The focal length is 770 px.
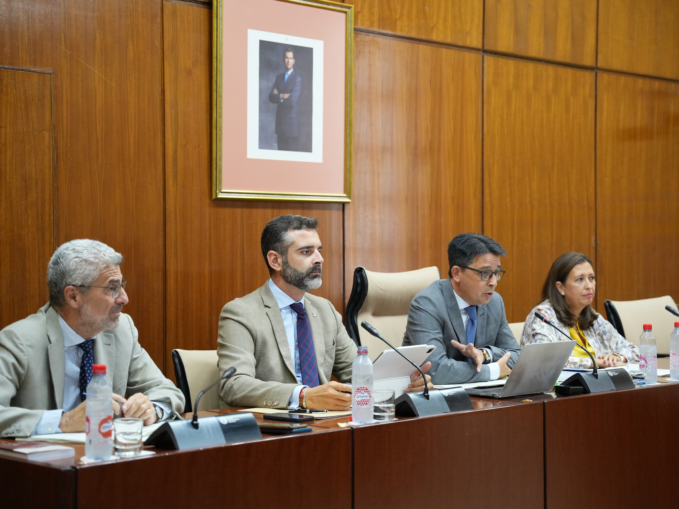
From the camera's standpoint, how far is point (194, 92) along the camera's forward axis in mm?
3820

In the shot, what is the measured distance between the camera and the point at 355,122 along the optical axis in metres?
4.35

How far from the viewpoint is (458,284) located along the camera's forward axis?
3.35m

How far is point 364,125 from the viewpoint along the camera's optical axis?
4.37 m

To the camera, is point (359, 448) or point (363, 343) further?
point (363, 343)

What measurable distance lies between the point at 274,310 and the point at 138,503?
1282mm

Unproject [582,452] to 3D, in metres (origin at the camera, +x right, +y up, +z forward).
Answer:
(0.83, -0.68, 2.61)

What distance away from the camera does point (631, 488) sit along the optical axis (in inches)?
108

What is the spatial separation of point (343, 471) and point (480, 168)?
3.07 meters

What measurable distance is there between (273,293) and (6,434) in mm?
1177

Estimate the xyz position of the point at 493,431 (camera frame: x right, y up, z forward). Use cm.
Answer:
(48, -56, 241)

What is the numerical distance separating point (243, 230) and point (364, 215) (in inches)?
29.8

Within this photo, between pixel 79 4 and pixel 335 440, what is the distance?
2.47m

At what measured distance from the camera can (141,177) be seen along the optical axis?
368 cm

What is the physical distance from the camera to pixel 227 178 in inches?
153

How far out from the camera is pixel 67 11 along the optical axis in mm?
3468

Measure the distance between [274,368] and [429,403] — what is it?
2.41ft

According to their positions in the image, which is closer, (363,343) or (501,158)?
(363,343)

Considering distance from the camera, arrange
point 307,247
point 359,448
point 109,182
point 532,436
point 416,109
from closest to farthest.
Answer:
point 359,448 → point 532,436 → point 307,247 → point 109,182 → point 416,109

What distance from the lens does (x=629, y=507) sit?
2.72 meters

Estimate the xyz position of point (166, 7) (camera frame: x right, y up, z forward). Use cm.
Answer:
(-84, 120, 373)

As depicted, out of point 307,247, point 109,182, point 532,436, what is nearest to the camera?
point 532,436

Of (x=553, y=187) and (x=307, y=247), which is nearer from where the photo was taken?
(x=307, y=247)
